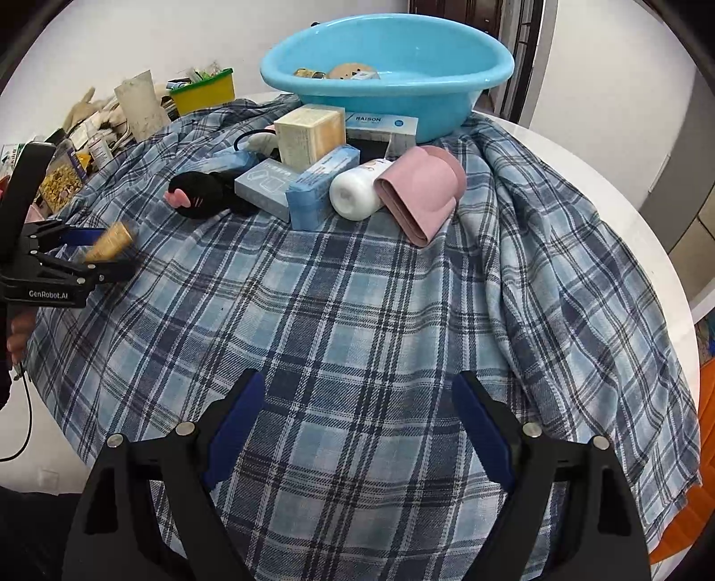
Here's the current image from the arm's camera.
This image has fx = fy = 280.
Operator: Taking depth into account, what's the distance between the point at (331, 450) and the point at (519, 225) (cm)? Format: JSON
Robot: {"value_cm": 21.9}
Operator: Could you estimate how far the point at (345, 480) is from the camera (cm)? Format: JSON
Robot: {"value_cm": 12.1}
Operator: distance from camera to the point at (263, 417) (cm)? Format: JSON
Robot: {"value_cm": 13.9}
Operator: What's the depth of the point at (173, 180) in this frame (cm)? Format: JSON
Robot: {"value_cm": 17.8}
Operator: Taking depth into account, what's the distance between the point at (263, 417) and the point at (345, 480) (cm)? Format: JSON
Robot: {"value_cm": 5.7}
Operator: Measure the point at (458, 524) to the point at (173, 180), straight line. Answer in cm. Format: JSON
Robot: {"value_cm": 31.2}
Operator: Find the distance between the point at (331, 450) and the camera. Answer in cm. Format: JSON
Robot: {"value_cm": 13.0}
